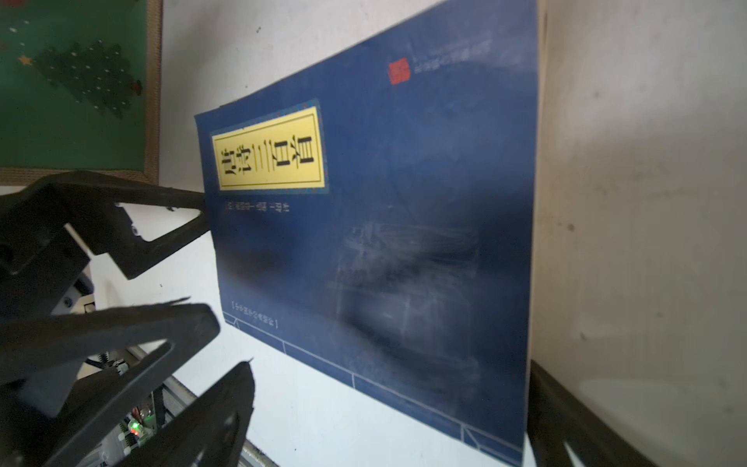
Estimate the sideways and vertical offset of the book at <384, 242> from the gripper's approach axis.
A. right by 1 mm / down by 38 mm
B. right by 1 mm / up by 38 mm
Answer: B
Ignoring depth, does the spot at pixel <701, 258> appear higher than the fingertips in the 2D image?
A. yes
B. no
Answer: A
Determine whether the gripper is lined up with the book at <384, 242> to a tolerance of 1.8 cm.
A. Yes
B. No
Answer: B
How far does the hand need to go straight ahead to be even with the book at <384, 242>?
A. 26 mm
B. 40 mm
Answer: A
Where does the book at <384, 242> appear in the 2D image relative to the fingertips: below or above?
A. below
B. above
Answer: B
